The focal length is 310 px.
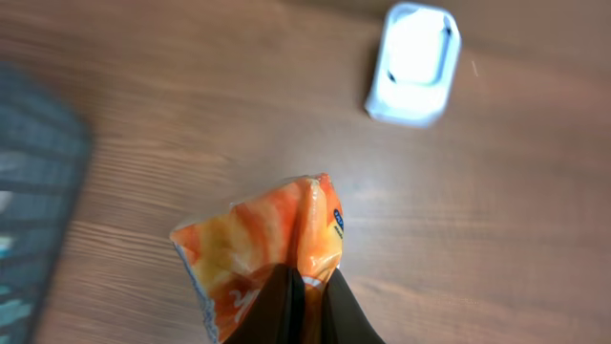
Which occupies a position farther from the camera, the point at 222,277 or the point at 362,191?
the point at 362,191

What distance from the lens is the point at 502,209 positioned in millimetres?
445

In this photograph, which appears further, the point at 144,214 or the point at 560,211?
the point at 560,211

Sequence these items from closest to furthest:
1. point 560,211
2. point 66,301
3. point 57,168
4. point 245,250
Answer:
1. point 245,250
2. point 57,168
3. point 66,301
4. point 560,211

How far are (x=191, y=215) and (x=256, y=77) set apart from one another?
21.3 centimetres

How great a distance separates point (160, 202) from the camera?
0.413 metres

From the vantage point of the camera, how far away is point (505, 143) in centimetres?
46.0

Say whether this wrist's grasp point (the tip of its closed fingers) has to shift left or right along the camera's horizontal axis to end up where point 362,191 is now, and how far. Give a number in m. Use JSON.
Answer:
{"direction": "right", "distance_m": 0.079}

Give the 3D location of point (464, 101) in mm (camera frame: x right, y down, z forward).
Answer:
(238, -107, 466)

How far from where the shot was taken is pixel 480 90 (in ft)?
1.542

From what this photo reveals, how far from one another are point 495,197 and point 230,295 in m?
0.449

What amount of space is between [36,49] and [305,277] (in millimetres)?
552

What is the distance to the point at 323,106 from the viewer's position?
0.449 metres

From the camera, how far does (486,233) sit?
43.8 centimetres

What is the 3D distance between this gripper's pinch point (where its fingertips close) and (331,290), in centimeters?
2.1

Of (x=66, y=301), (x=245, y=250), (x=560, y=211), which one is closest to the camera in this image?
(x=245, y=250)

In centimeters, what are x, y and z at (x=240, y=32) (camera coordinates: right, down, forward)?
(-9.8, -20.8, 45.7)

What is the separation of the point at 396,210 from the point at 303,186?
1.151 ft

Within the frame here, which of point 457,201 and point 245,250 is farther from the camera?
point 457,201

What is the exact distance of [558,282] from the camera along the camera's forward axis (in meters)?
0.435

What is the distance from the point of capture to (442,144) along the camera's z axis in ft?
1.487

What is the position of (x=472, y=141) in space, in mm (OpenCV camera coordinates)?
(245, -46, 457)

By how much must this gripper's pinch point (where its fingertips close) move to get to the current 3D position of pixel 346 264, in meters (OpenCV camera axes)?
(0.054, 0.090, 0.323)

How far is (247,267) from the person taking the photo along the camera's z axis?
4.37 inches

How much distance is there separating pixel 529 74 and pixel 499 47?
0.204 ft

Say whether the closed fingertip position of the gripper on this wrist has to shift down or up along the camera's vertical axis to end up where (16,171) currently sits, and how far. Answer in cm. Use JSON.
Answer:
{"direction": "up", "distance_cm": 3.5}

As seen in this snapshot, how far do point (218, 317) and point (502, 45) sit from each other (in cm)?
56.2
